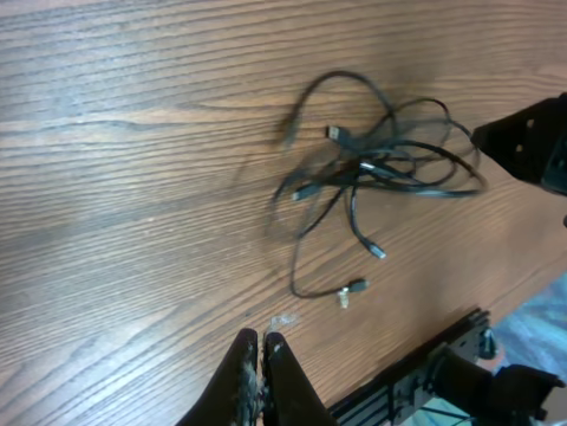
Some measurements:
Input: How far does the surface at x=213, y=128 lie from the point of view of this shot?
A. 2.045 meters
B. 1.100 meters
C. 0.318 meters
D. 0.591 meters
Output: C. 0.318 meters
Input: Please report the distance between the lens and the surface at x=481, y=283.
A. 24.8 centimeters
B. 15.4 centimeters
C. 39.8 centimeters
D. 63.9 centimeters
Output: D. 63.9 centimeters
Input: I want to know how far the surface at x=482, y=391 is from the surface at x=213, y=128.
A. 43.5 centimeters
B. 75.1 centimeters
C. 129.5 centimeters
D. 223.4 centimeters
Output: A. 43.5 centimeters
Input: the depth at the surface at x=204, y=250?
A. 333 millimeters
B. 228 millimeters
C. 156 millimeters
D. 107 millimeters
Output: A. 333 millimeters
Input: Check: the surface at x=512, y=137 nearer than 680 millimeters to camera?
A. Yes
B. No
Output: A. Yes
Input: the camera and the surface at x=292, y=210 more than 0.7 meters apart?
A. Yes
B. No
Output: B. No
